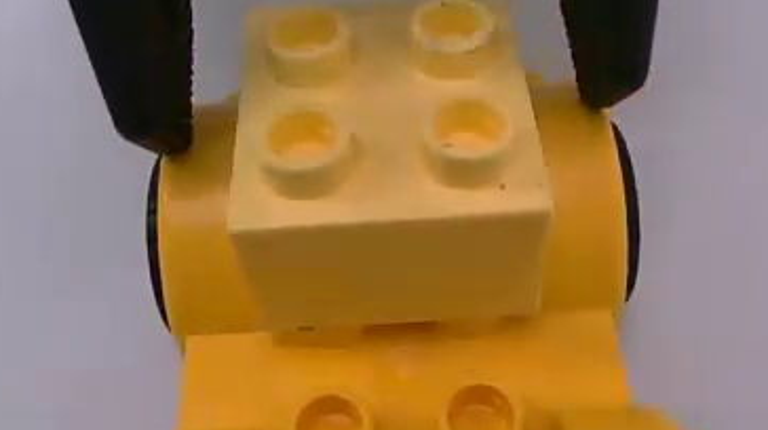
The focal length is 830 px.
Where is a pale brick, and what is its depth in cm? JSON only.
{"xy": [391, 169], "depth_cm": 8.6}
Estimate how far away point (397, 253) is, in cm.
8.6
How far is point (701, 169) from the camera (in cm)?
13.7
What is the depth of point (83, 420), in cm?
11.6
